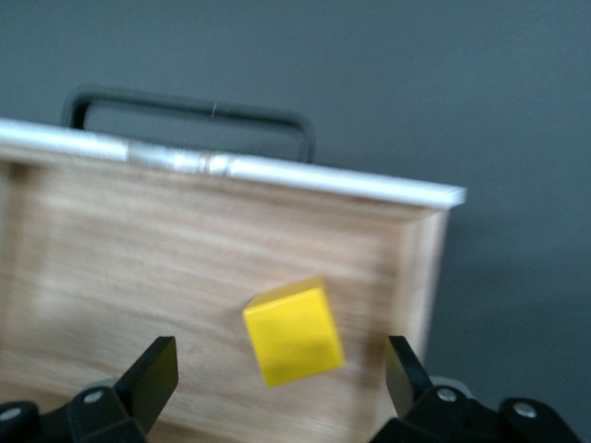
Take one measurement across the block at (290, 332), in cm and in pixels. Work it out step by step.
Actual size: about 5.1 cm
Opposite edges: (252, 345), (334, 319)
Apparent size = sqrt((334 - 252)^2 + (345 - 319)^2) = 86 px
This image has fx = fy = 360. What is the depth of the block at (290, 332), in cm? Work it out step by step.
Distance = focal length * actual size / apparent size = 360 * 5.1 / 86 = 21.3 cm
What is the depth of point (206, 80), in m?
0.350
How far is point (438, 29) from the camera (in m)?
0.333
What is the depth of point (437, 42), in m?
0.335
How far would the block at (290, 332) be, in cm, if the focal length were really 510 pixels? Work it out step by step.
Distance = focal length * actual size / apparent size = 510 * 5.1 / 86 = 30.2 cm
